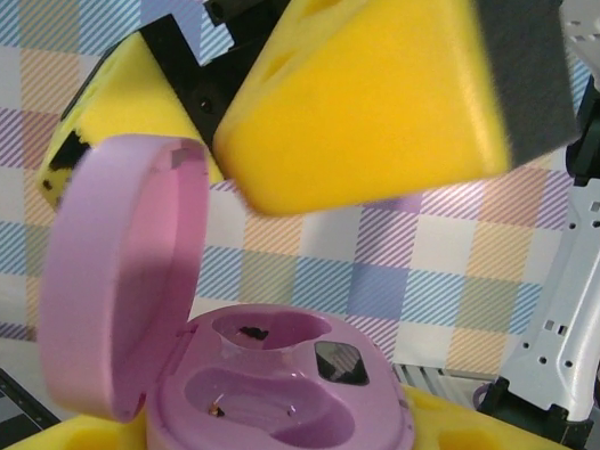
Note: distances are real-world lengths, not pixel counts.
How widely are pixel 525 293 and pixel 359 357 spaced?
2.403 ft

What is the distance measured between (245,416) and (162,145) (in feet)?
0.136

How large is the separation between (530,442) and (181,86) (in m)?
0.139

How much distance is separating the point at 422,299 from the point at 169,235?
2.223 ft

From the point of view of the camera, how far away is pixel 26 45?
63.7 centimetres

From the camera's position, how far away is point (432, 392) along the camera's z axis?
0.661 metres

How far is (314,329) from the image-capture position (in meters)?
0.091

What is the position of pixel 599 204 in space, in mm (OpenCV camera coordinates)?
(245, -17, 378)

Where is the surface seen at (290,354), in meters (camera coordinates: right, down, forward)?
(-0.002, 0.022, 0.075)

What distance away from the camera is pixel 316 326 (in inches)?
3.58

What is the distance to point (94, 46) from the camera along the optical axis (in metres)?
0.640

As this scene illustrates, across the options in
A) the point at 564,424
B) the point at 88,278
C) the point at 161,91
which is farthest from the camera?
the point at 564,424

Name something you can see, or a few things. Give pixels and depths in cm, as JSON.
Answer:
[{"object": "purple charging case", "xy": [282, 418], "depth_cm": 6.5}]

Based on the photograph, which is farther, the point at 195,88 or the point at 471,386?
the point at 471,386

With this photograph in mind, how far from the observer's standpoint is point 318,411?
0.216 feet

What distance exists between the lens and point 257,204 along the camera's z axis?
62 millimetres

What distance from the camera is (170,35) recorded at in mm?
150

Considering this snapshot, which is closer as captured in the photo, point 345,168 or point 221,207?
point 345,168
